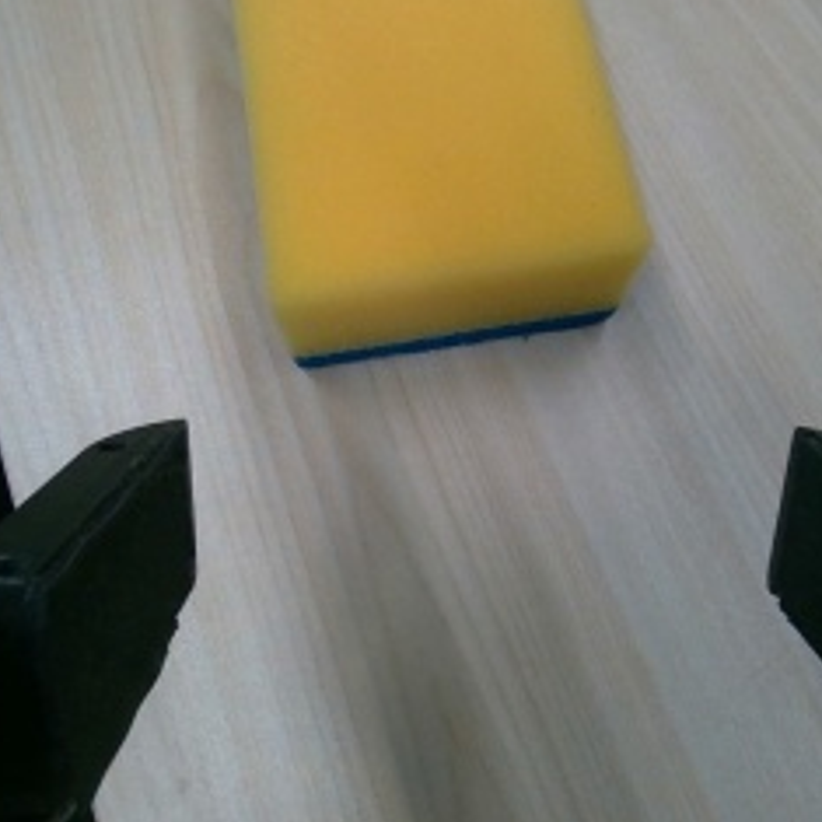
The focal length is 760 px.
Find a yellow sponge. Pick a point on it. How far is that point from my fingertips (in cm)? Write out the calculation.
Where the fingertips would meet: at (468, 449), depth ≈ 11.2 cm
Yellow sponge: at (449, 194), depth ≈ 13.8 cm
Forward = object depth - fingertip depth = 13.8 - 11.2 = 2.6 cm
Right of the fingertips ≈ -0.1 cm
Down from the fingertips ≈ -4.5 cm
Distance = √(forward² + right² + down²) = √(2.6² + (-0.1)² + (-4.5)²) = 5.2 cm
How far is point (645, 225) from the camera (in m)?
0.137
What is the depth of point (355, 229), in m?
0.136
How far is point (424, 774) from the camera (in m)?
0.142
